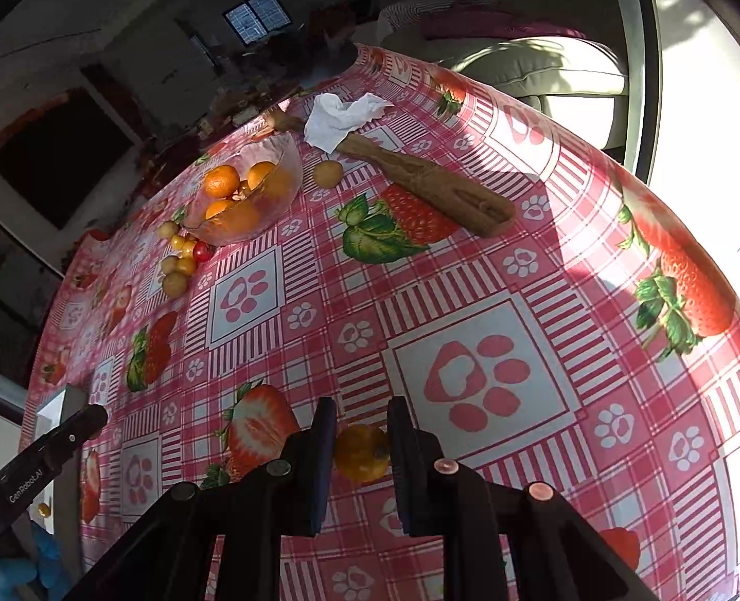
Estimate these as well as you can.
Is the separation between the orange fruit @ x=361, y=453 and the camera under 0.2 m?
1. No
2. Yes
2
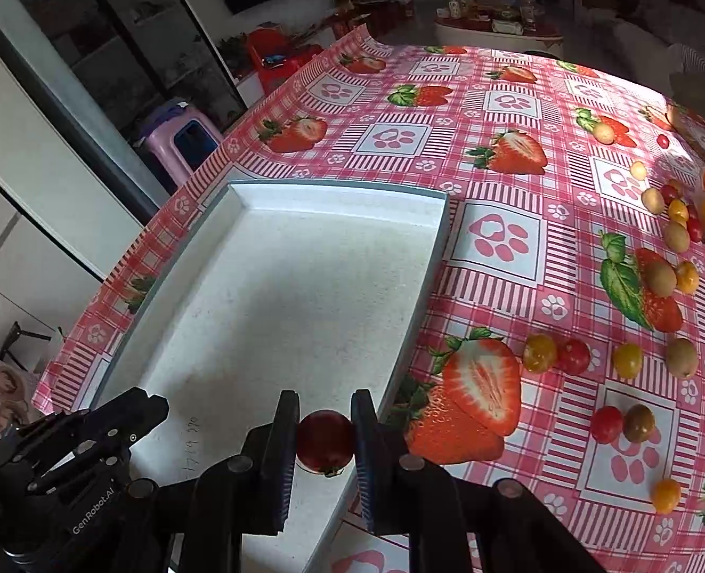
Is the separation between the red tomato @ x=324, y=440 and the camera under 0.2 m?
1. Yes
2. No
1
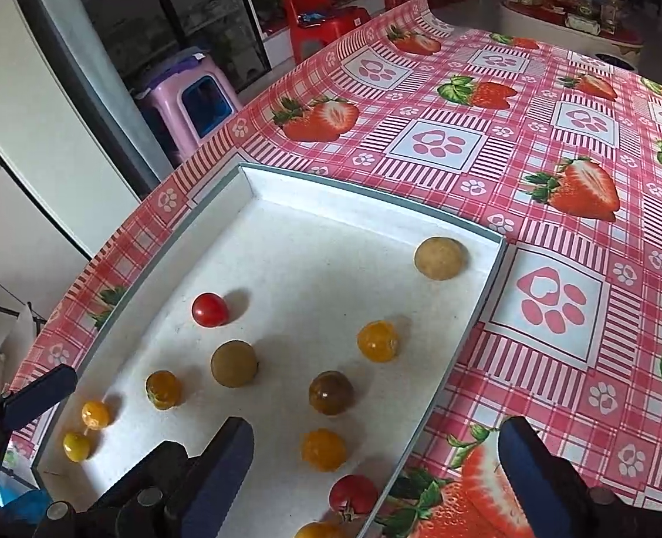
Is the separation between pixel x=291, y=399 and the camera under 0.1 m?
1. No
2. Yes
1
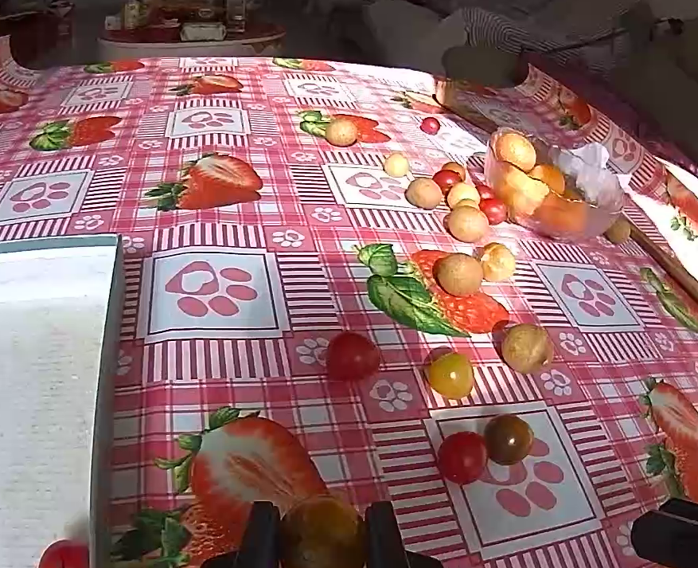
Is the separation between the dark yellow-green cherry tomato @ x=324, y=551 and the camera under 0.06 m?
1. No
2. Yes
1
